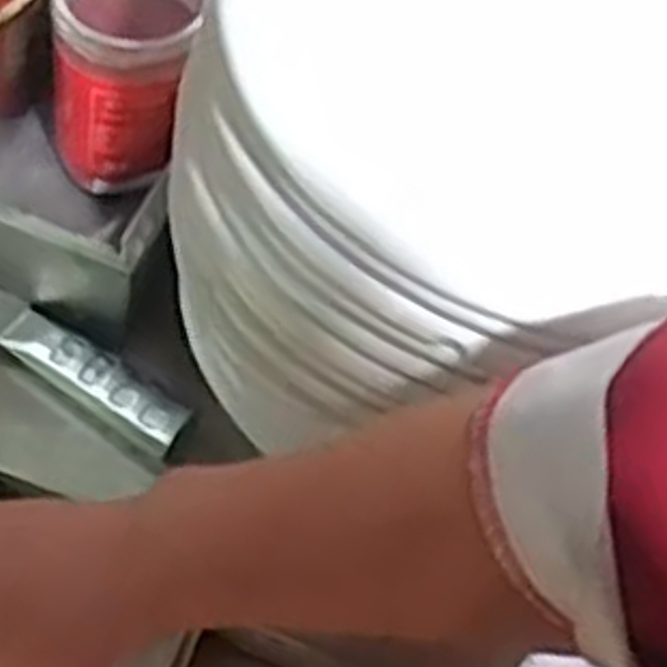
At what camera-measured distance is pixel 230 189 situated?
549mm

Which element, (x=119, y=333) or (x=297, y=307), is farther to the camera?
(x=119, y=333)

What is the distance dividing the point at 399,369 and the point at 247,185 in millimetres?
94

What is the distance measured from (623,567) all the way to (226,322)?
9.48 inches

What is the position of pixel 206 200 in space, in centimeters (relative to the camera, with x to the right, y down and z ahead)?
(-5.4, -5.6, 57.5)

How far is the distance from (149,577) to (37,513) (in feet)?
0.166

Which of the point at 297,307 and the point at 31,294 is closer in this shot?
the point at 297,307

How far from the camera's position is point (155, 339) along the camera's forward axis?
69.8cm

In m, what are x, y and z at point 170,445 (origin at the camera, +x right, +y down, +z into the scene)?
(-0.082, 0.056, 0.682)

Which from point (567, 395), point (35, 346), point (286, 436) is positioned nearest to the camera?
point (567, 395)

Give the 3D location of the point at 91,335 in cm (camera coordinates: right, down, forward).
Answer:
(-13.0, 0.1, 71.9)

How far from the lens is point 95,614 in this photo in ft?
1.473

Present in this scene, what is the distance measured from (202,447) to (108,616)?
24.3 cm

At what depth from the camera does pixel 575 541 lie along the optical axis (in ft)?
1.357

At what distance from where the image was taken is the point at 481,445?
423mm

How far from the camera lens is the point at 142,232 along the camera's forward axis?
682 millimetres

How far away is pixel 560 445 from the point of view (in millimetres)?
409

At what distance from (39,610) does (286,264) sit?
173 millimetres

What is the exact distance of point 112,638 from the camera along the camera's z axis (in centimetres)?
45.0

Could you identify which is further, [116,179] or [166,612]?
[116,179]

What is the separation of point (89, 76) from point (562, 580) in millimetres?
400

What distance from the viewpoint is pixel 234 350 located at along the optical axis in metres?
0.609

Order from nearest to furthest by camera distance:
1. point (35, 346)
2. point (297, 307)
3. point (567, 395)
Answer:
point (567, 395) < point (297, 307) < point (35, 346)
